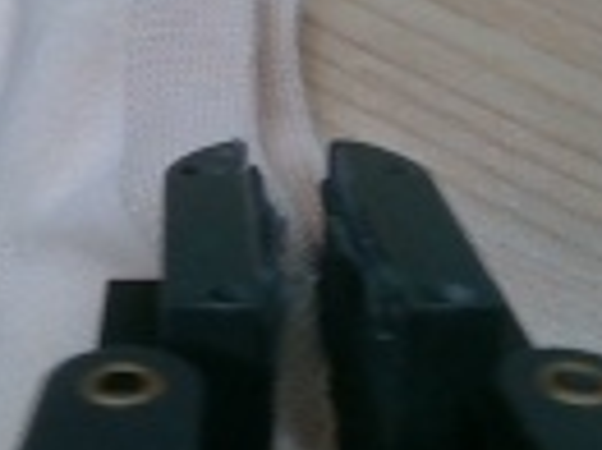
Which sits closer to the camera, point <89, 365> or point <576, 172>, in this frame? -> point <89, 365>
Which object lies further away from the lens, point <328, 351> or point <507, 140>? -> point <507, 140>
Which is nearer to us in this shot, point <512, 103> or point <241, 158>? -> point <241, 158>
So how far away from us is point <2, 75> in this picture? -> 138 millimeters
